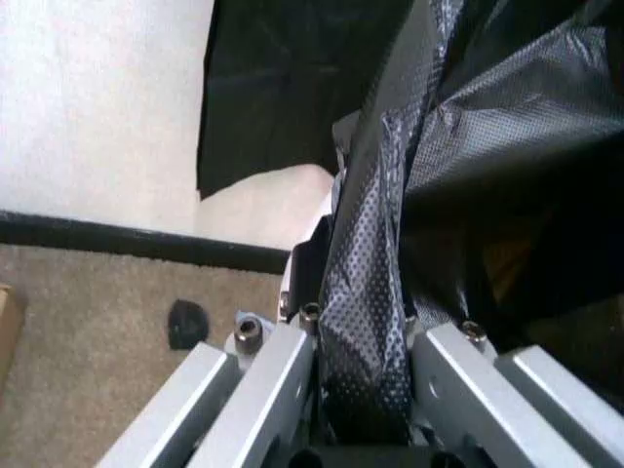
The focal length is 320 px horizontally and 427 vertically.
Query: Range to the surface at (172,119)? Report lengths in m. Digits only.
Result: 0.347
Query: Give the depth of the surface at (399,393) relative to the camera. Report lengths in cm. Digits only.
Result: 8.3
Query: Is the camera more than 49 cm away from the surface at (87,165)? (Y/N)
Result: N
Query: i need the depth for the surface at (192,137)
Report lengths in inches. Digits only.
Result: 14.6
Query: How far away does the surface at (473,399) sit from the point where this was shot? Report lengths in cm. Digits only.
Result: 6.6
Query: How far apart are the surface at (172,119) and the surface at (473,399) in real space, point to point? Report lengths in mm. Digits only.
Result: 360
